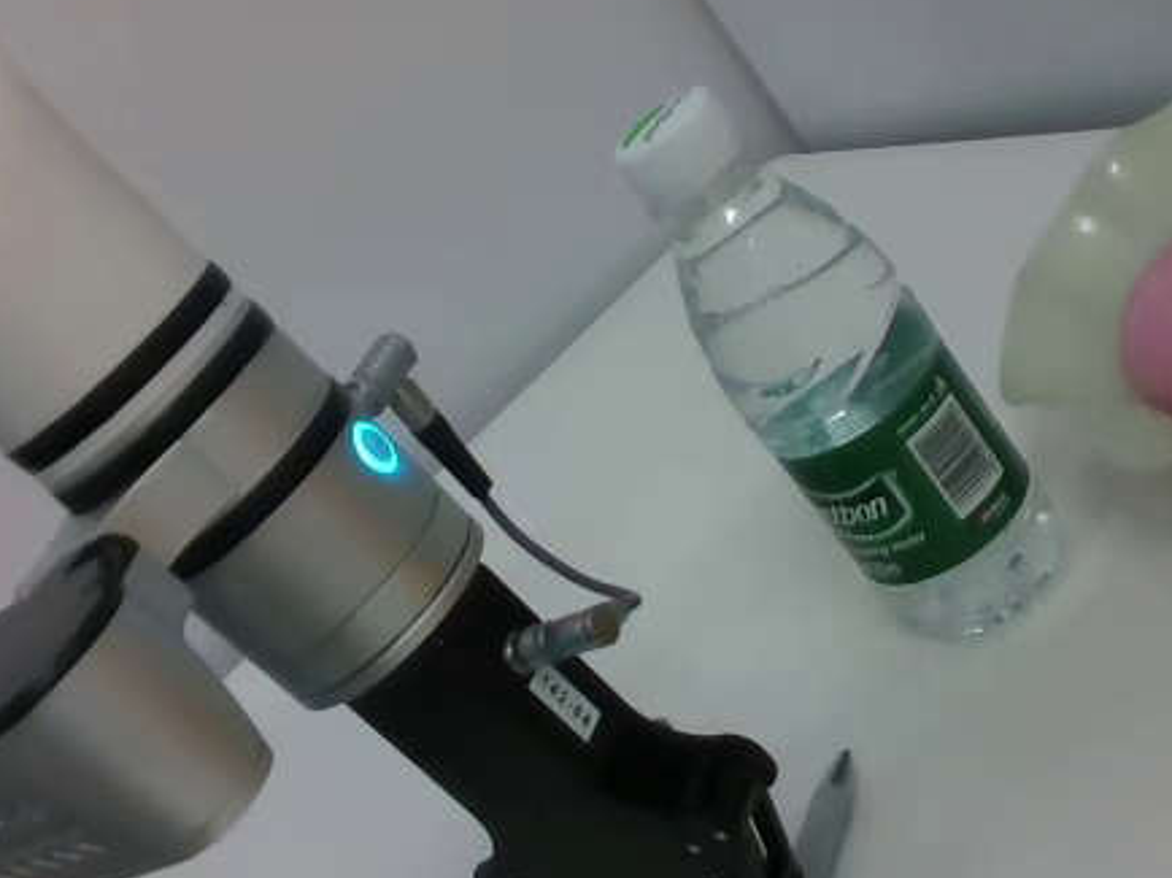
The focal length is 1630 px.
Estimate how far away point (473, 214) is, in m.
0.901
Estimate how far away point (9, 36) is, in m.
0.776
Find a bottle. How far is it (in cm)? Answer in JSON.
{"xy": [857, 406], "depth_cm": 44.7}
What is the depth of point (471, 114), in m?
0.889
